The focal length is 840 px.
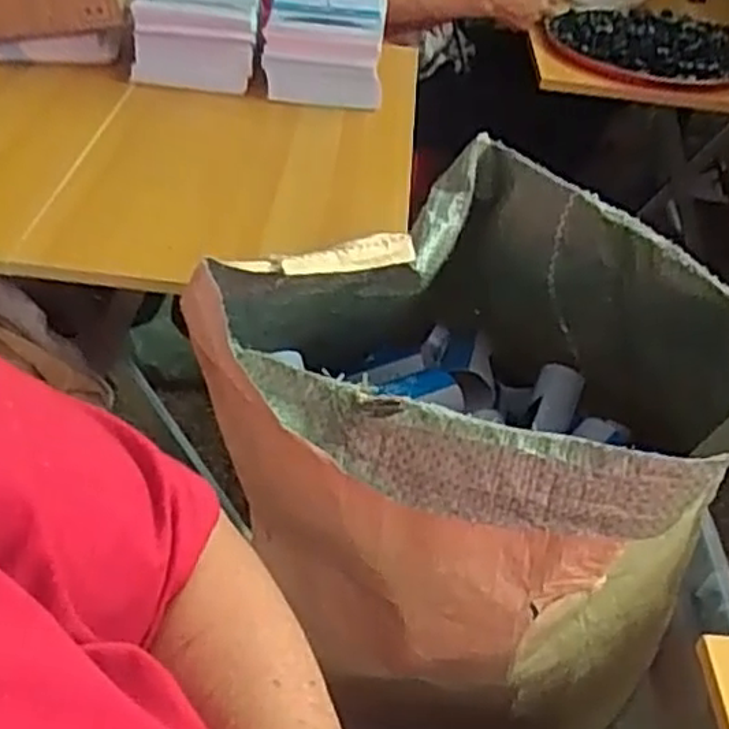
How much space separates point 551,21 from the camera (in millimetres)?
1489

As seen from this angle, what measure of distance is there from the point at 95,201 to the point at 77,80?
154mm

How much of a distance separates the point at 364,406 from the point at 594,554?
0.466 ft

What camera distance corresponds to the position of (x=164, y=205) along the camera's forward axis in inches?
41.71

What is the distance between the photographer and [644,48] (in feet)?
4.190

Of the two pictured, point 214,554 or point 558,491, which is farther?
point 558,491

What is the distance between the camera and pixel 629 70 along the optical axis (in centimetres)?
126.2

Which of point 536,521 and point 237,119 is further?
point 237,119

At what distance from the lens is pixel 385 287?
1.943 ft

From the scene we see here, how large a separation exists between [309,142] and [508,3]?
573 mm

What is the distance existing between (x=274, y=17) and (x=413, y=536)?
73.2 cm

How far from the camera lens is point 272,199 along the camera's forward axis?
103.8 centimetres

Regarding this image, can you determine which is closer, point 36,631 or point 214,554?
point 36,631

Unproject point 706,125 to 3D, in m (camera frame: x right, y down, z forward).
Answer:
(0.665, -0.455, 1.695)

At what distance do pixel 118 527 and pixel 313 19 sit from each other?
0.855m

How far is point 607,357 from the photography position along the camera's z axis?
0.678 meters

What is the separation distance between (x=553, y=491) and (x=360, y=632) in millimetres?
200

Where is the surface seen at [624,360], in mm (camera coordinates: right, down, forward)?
(209, -1, 675)

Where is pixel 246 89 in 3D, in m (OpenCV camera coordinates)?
(-0.126, -0.289, 0.949)

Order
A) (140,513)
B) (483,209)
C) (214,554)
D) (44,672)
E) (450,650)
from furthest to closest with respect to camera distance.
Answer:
(483,209) → (450,650) → (214,554) → (140,513) → (44,672)

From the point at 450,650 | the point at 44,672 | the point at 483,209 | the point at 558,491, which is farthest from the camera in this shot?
the point at 483,209

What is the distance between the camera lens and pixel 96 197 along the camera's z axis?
1.066m

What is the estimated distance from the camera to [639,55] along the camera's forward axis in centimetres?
126.6
